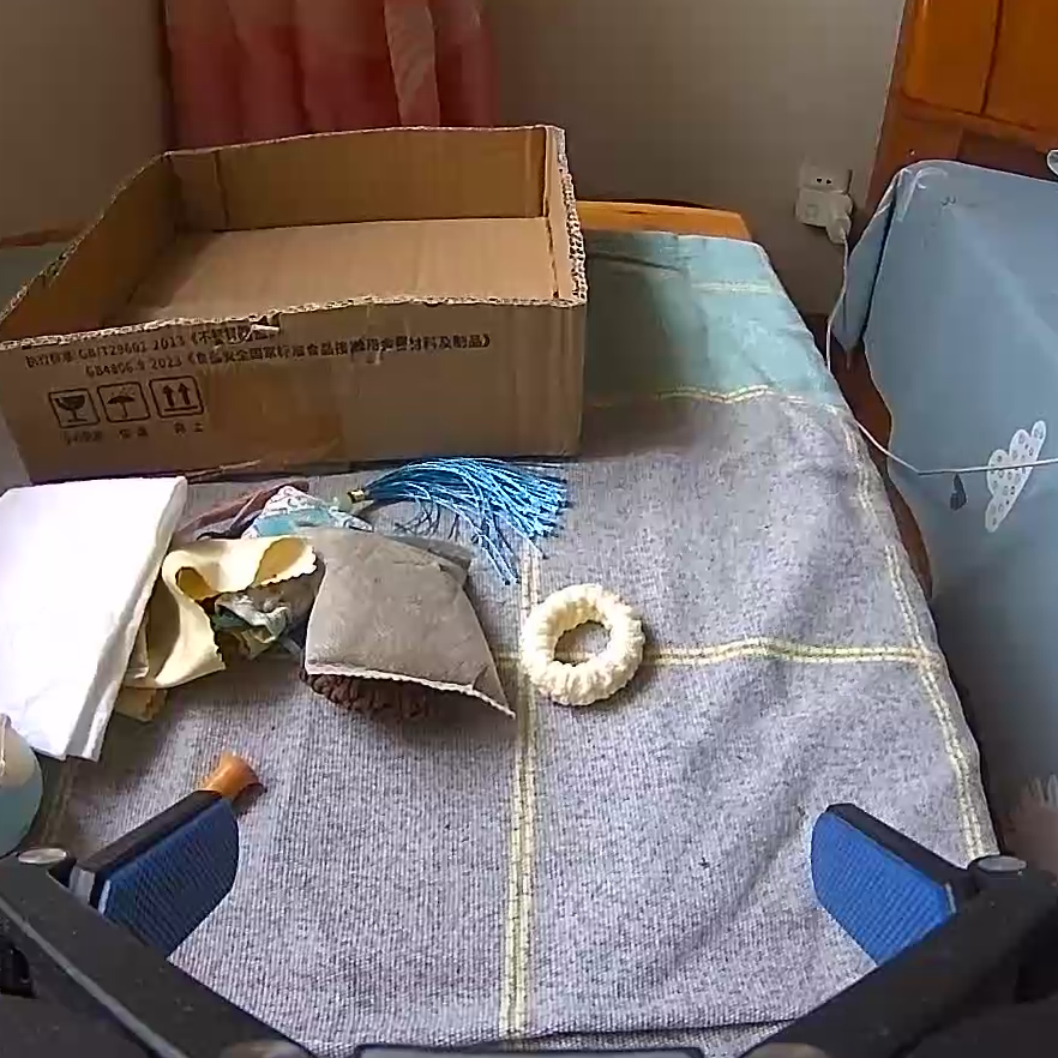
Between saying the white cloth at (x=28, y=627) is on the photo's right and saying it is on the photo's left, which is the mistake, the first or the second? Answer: the first
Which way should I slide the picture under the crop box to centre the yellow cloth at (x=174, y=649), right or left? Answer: right
